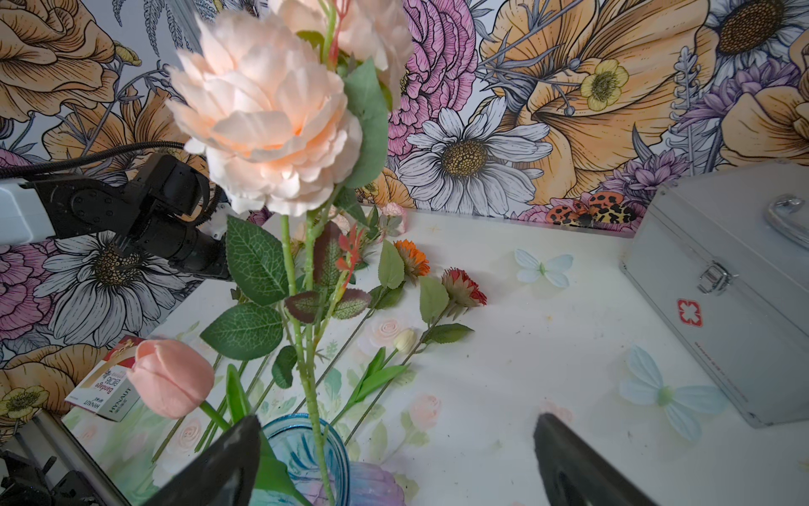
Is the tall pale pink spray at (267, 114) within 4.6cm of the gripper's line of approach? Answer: no
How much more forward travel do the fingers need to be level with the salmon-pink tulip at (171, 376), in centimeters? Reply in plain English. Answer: That'd be 5.1cm.
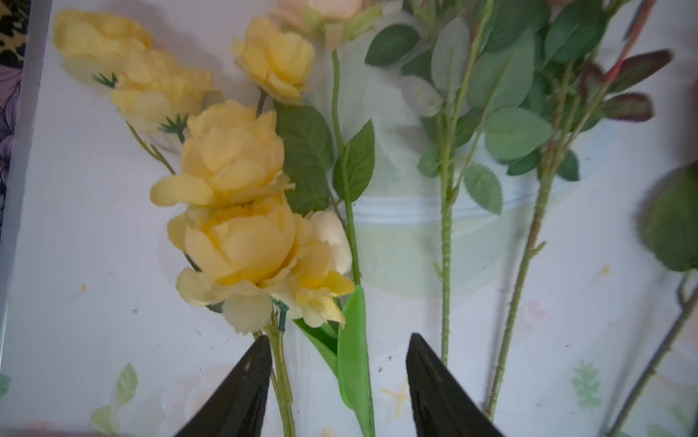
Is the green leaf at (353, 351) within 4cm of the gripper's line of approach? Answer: no
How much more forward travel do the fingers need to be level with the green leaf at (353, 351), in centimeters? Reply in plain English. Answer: That'd be 4.6cm.
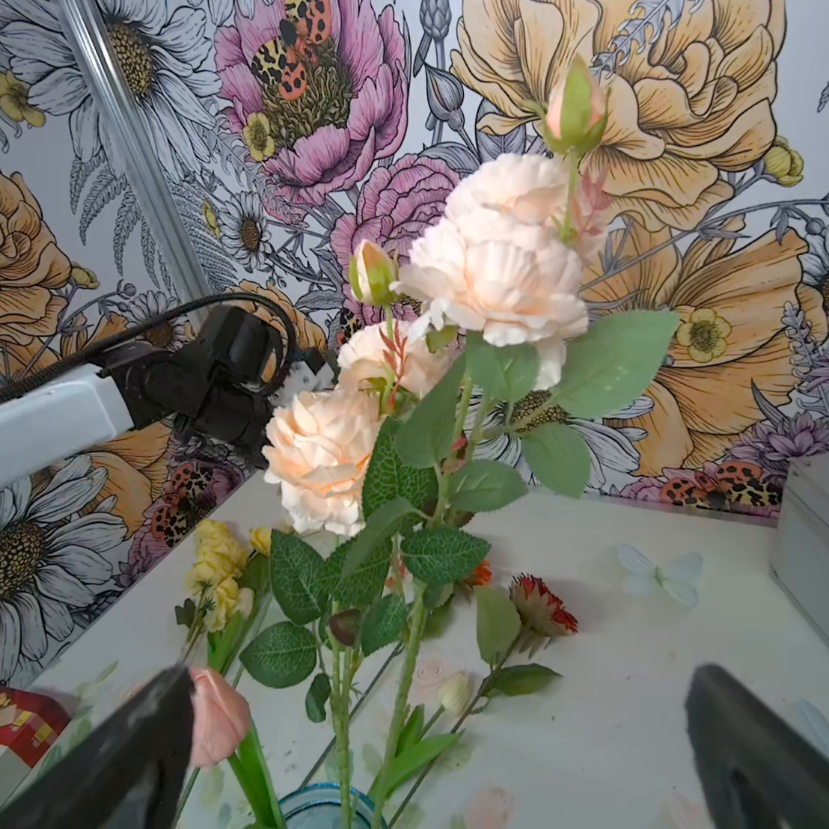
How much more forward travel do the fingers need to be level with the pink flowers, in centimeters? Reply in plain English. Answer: That'd be 10.5cm.
